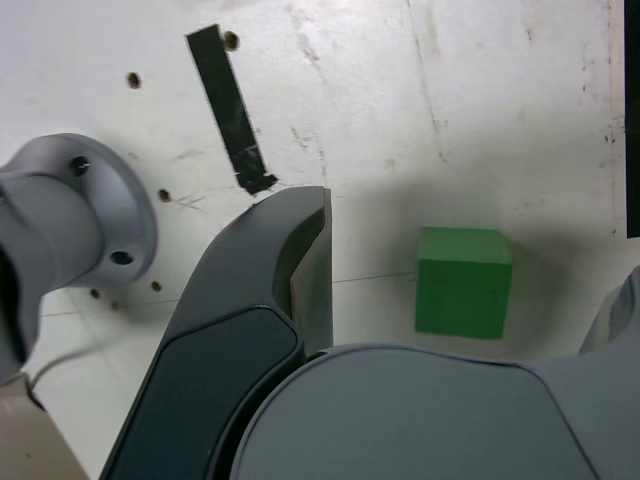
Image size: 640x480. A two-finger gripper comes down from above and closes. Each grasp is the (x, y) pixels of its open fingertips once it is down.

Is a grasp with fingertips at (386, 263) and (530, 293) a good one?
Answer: Yes

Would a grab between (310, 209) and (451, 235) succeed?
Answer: No

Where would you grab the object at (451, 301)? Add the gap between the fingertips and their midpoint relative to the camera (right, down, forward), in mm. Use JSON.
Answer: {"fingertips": [[395, 265], [522, 274]], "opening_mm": 63, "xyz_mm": [73, 16, 203]}

